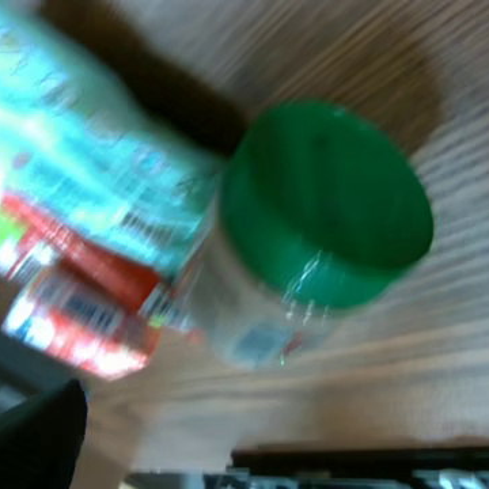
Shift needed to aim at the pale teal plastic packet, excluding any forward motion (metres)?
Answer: 0.093m left and 0.044m up.
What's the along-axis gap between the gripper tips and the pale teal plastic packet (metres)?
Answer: 0.088m.
